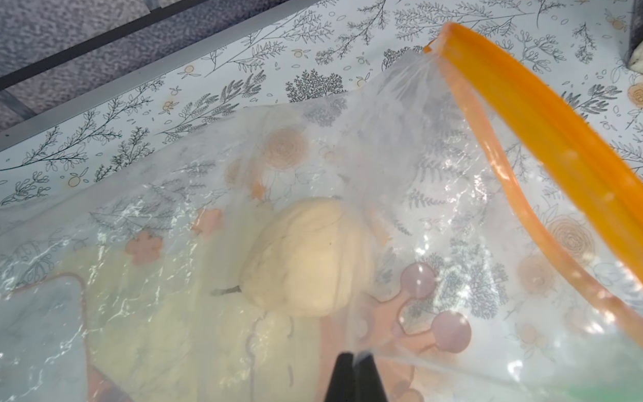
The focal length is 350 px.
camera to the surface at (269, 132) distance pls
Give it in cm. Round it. 31 cm.
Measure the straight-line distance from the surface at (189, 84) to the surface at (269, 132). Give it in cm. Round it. 10 cm.
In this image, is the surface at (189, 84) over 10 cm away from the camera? Yes.
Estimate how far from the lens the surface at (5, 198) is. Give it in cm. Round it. 31 cm.
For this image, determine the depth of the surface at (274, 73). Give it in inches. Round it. 13 in.
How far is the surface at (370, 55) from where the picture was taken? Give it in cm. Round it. 34 cm.
